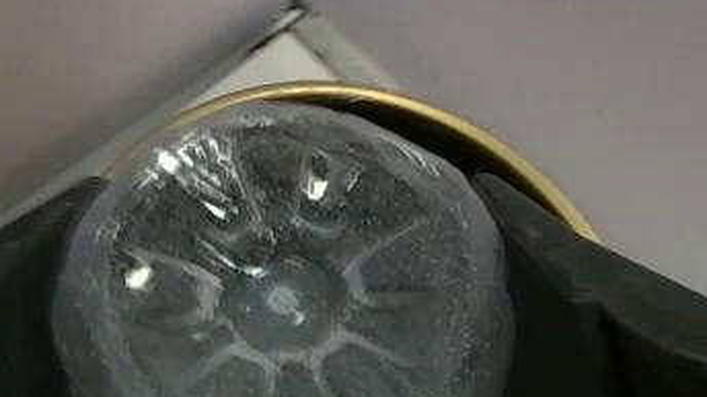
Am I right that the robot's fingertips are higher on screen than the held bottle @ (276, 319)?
yes

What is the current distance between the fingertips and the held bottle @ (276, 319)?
approximately 30 mm

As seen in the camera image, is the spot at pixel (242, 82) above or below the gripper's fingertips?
above

